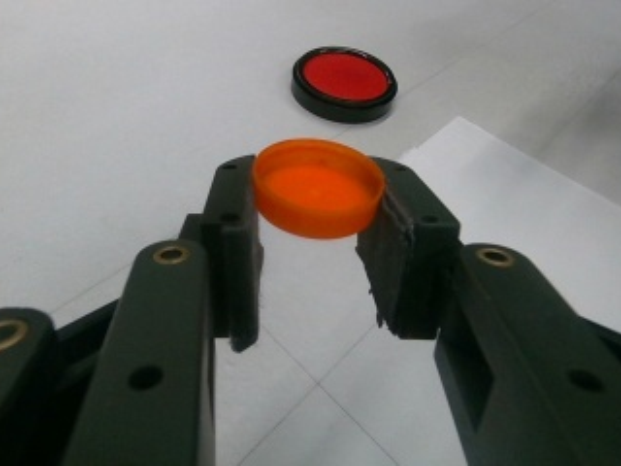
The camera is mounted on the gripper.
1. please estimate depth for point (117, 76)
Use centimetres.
Roughly 25.6 cm.
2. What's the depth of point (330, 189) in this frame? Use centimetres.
About 10.7 cm from the camera.
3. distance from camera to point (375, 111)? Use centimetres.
26.1 cm or so.
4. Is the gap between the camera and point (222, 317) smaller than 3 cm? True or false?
False.
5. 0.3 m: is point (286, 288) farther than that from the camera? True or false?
False.
